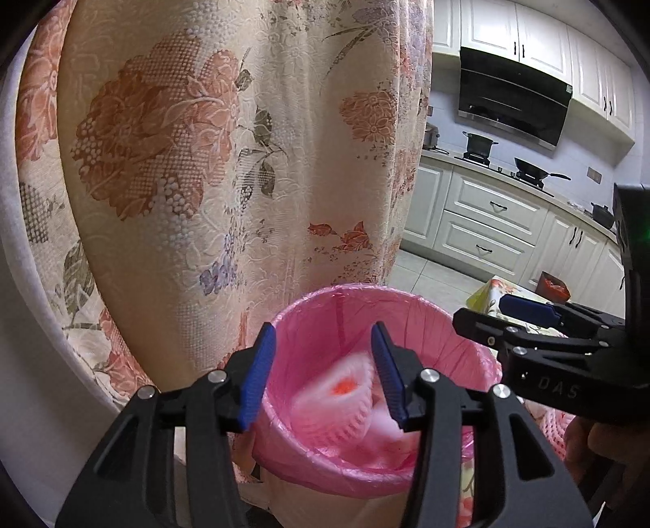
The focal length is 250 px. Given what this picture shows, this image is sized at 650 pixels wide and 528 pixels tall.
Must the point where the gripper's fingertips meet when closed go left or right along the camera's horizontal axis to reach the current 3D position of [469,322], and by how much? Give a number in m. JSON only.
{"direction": "right", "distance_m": 0.090}

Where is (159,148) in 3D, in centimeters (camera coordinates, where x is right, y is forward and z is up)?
(-7.3, 8.4, 5.3)

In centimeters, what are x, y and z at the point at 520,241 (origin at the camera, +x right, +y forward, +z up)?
(133.0, 130.7, 17.6)

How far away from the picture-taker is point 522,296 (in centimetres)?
44.3

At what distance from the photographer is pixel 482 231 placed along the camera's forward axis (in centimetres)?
145.4

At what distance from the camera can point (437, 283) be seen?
1553mm

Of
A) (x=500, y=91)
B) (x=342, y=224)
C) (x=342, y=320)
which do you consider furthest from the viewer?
(x=500, y=91)

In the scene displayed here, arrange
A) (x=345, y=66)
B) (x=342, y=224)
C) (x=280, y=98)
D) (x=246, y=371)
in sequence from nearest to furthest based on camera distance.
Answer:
(x=246, y=371) < (x=280, y=98) < (x=345, y=66) < (x=342, y=224)

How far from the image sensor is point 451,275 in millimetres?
1643

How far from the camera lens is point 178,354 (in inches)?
5.08

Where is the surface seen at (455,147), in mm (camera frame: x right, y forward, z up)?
(1112, 1733, 1017)

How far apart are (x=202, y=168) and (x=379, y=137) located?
0.21 m

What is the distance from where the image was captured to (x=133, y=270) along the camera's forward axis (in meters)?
0.10

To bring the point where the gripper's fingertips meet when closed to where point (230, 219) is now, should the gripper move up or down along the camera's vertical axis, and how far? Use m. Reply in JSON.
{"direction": "up", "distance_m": 0.065}

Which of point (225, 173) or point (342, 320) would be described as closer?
point (225, 173)

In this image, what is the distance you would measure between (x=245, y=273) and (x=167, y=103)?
0.509 ft

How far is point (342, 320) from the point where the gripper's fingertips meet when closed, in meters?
0.20

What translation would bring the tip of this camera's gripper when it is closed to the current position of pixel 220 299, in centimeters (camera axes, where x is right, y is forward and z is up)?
(-6.3, 1.5, 1.5)

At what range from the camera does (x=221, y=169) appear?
0.393 feet

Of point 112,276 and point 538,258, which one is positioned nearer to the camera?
point 112,276

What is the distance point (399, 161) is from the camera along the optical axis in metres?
0.41

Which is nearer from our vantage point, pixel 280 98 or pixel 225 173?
pixel 225 173

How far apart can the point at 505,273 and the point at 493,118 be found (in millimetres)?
1224

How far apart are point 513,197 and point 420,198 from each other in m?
0.68

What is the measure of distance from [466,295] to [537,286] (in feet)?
1.91

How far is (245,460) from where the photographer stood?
191mm

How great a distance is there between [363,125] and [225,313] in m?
0.23
